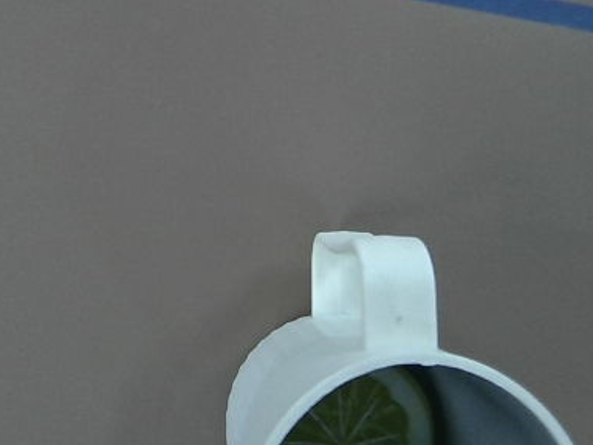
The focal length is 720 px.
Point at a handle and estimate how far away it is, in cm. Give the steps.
Location: (375, 279)
Edges: (374, 236), (374, 352)
Apparent span = 352 - 236 = 116 px
Physical span ≈ 2.9 cm
Distance from the camera = focal length × physical span / apparent span = 720 × 2.9 / 116 = 18.0 cm
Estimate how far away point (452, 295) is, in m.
0.261
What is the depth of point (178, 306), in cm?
25.8
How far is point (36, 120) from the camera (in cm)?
26.3
